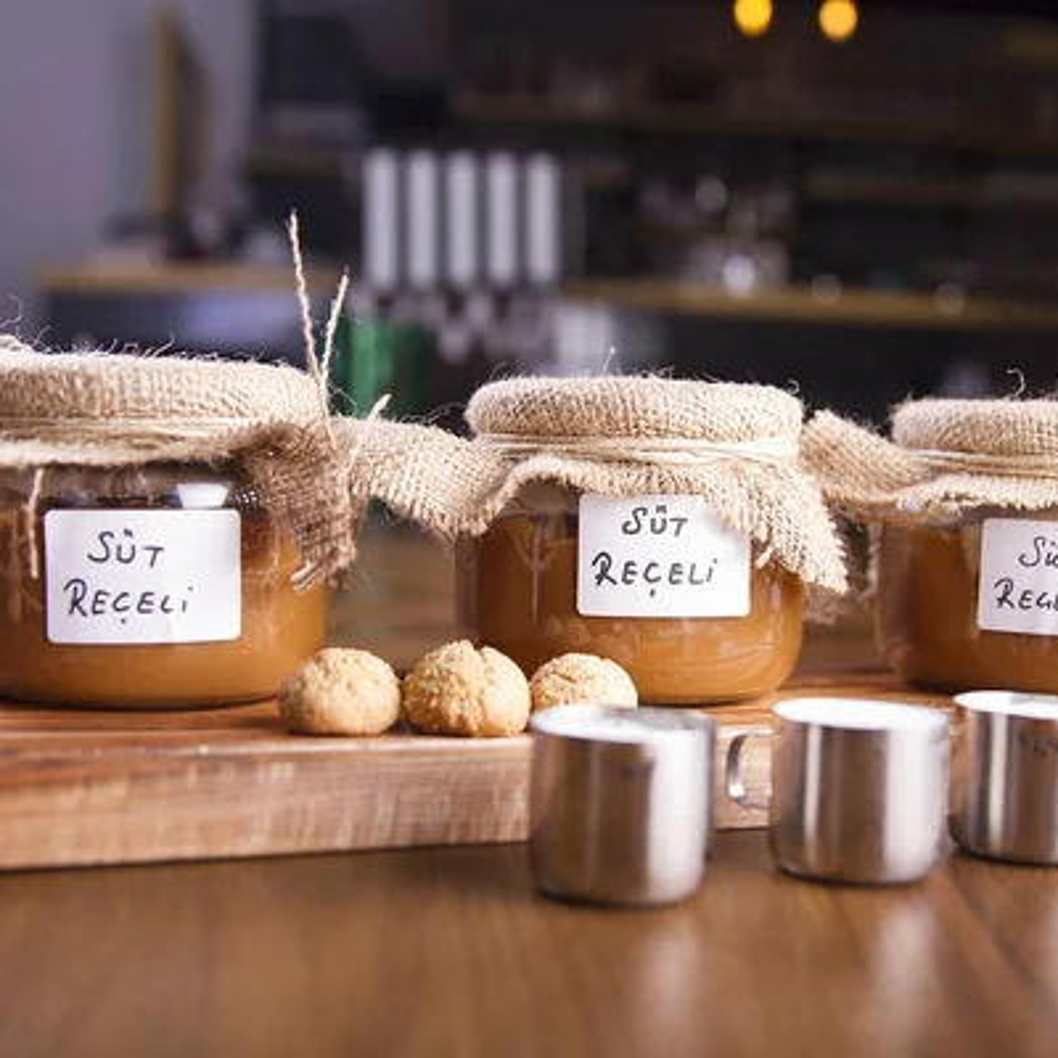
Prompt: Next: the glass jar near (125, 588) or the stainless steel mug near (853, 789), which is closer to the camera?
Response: The stainless steel mug.

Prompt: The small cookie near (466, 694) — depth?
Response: About 62.1 cm.

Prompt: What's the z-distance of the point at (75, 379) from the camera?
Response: About 65.0 cm.

